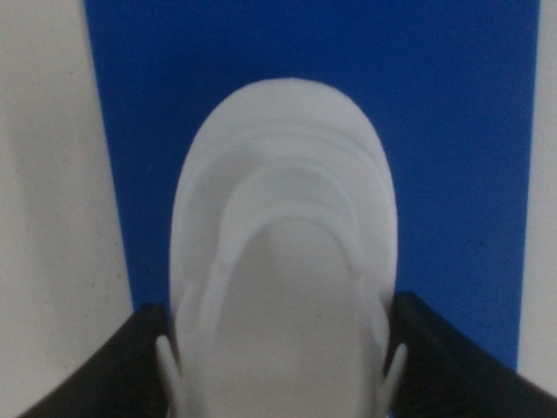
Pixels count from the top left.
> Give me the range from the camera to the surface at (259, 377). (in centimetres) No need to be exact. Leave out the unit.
13
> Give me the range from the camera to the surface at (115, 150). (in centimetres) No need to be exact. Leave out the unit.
14
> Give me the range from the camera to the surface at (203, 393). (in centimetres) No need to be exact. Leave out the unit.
12
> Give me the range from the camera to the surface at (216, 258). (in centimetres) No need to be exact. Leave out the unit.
13
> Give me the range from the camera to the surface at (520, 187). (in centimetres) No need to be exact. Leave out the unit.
14
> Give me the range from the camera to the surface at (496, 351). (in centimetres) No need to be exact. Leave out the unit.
15
